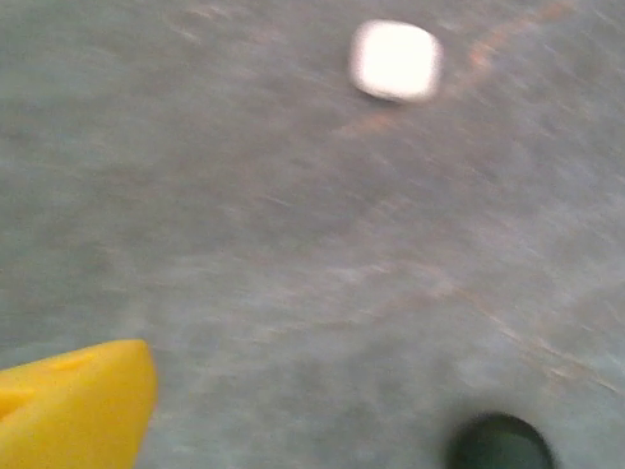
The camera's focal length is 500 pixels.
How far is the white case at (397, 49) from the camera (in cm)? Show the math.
Physical size ≈ 4.7 cm
Endpoints: (389, 101), (402, 22)
Size in pixels = √((402 - 389)² + (101 - 22)²) = 80 px
Distance = focal length · physical size / size in pixels = 500 · 4.7 / 80 = 29.4 cm
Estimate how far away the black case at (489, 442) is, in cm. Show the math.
Physical size ≈ 4.4 cm
Endpoints: (448, 442), (546, 442)
Size in pixels = 546 - 448 = 98 px
Distance = focal length · physical size / size in pixels = 500 · 4.4 / 98 = 22.4 cm
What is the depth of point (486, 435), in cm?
21.9
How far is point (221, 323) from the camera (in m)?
0.249
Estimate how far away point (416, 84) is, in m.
0.284
